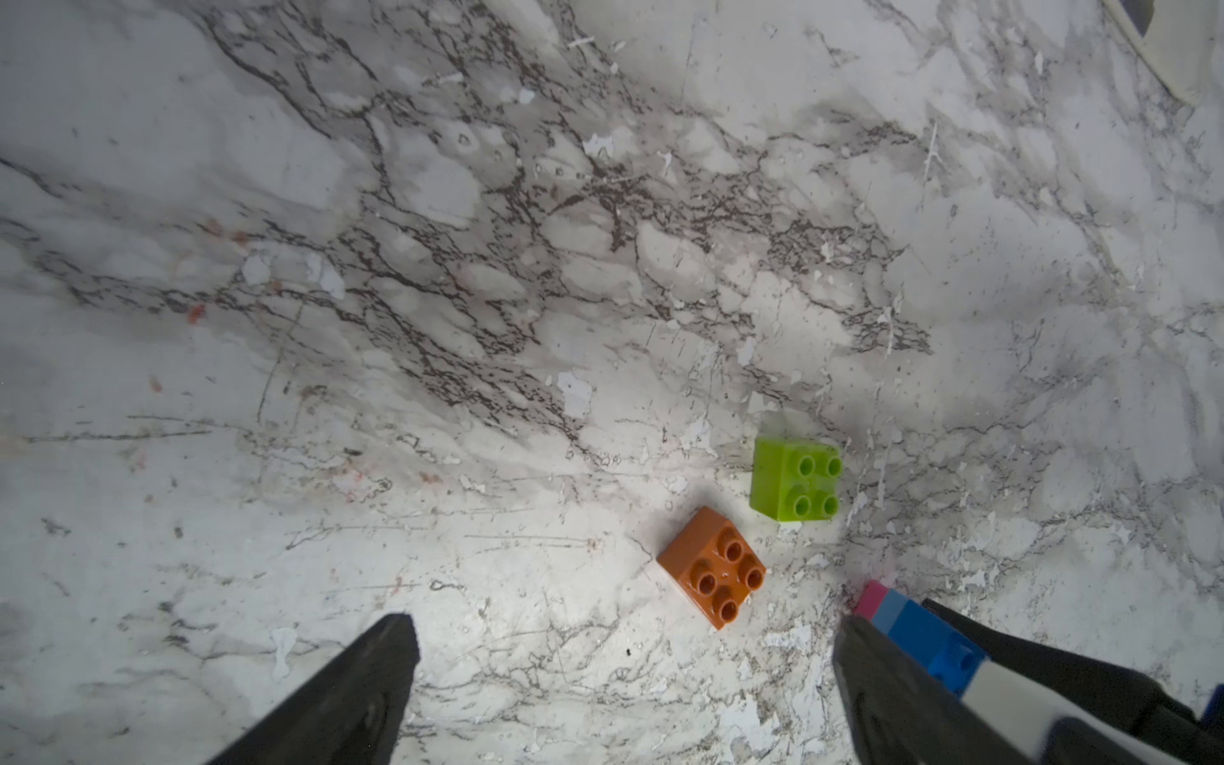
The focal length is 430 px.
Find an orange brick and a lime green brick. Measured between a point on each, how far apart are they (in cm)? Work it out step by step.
Orange brick: pixel (707, 559), depth: about 17.5 cm
Lime green brick: pixel (797, 468), depth: about 18.3 cm
Offset in the image plane: about 5.2 cm
Depth offset = 18.3 - 17.5 = 0.8 cm
Straight-line distance = sqrt(offset in the image plane^2 + depth offset^2) = sqrt(5.2^2 + 0.8^2) = 5.3 cm
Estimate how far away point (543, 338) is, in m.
0.163
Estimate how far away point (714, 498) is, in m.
0.196
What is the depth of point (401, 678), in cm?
9.2
